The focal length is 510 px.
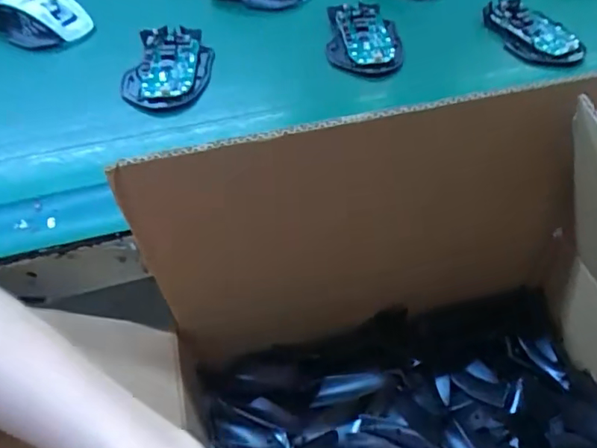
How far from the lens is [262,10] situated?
0.577 m

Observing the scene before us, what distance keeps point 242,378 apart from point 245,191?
196 millimetres

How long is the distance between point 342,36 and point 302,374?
0.328 m

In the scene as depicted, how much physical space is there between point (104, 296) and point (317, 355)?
189 mm

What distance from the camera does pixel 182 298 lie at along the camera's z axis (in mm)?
661

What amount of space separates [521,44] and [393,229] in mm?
239

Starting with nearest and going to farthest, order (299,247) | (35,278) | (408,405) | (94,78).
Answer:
1. (35,278)
2. (408,405)
3. (94,78)
4. (299,247)

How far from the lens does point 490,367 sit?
478 mm

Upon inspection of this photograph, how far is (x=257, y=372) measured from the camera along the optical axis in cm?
47.9

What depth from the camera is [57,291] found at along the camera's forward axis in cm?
38.9

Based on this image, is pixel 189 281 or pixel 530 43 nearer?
pixel 530 43

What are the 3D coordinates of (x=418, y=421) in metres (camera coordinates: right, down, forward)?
(0.107, 0.175, 0.448)

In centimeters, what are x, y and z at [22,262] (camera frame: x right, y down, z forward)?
(-18.2, 2.5, 36.4)

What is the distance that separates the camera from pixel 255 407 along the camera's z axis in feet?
1.539

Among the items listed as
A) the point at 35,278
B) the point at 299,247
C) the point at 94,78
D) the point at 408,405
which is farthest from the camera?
the point at 299,247

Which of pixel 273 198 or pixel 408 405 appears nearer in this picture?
pixel 408 405

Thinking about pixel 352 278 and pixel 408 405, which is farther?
pixel 352 278

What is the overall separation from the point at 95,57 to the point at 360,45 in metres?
0.268

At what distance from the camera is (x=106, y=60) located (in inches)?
20.80

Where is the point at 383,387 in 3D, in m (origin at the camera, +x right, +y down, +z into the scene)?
(0.078, 0.148, 0.461)

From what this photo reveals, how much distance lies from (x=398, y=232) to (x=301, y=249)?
117mm

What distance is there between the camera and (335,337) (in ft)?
1.610

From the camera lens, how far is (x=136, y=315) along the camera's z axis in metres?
0.417
